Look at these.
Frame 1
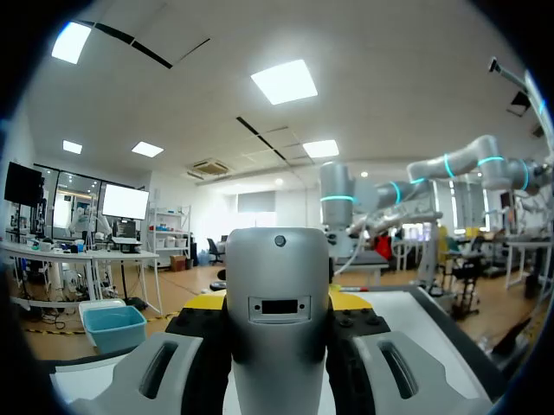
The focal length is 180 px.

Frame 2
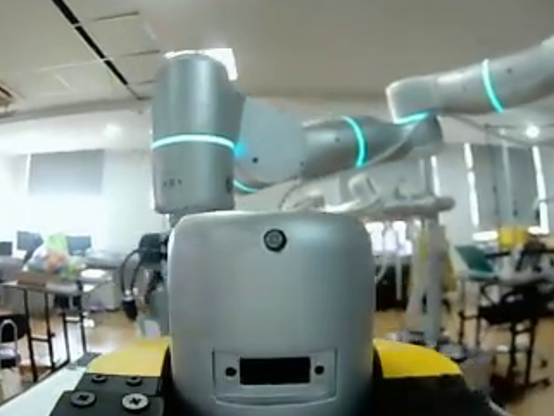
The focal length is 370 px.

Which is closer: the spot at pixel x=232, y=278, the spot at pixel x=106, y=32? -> spot at pixel x=232, y=278
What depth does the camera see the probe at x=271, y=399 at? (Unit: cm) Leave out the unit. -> 7.2
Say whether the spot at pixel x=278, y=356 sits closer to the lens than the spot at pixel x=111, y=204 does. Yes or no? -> Yes.
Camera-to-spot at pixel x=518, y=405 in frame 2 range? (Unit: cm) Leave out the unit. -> 149.6
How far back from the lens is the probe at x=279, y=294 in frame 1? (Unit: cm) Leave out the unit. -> 7.2
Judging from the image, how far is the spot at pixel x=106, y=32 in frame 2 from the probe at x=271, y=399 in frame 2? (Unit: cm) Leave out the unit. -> 307.6
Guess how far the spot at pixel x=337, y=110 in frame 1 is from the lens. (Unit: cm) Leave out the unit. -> 214.5
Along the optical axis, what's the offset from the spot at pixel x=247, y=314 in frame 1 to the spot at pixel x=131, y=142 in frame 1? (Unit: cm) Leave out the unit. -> 236.0
